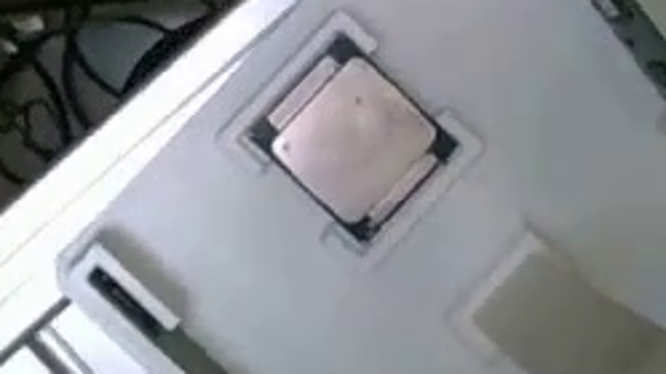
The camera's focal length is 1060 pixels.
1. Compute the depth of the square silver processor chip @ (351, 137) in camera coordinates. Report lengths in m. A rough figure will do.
Around 0.33m.
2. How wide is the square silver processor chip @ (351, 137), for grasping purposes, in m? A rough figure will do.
Approximately 0.05m.
